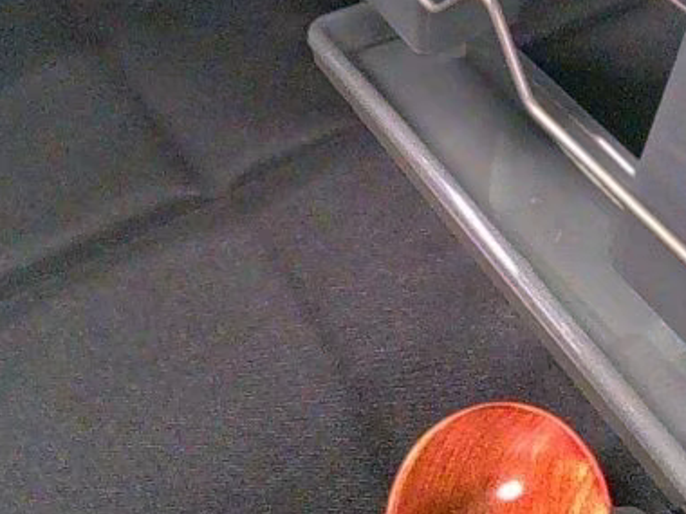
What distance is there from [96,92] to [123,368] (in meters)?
0.131

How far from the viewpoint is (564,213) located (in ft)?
0.762

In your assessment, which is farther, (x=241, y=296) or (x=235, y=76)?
(x=235, y=76)

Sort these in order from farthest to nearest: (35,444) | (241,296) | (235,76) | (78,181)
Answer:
(235,76) > (78,181) > (241,296) > (35,444)

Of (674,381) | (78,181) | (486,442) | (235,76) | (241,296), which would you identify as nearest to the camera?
(486,442)

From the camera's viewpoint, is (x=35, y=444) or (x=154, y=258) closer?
(x=35, y=444)

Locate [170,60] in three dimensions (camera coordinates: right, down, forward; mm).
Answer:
(-72, -84, 313)

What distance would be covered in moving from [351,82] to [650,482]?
174 millimetres

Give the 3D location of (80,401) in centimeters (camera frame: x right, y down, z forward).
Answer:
(-8.0, 4.5, 22.6)

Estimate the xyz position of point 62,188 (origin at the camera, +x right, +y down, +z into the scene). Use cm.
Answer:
(-10.4, -2.5, 27.7)

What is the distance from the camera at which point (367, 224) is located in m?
0.252

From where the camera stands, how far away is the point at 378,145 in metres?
0.272

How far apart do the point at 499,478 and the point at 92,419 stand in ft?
0.418

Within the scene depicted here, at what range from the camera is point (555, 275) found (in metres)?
0.219

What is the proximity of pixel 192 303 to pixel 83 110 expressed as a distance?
10.9cm

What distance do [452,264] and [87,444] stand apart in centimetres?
12.6

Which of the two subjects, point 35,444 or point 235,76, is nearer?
point 35,444

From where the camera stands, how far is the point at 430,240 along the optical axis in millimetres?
244

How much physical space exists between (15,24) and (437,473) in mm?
287

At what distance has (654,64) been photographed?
0.298m

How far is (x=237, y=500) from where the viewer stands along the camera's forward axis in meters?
0.203

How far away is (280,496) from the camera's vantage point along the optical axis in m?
0.202

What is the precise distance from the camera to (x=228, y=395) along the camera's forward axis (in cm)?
22.1
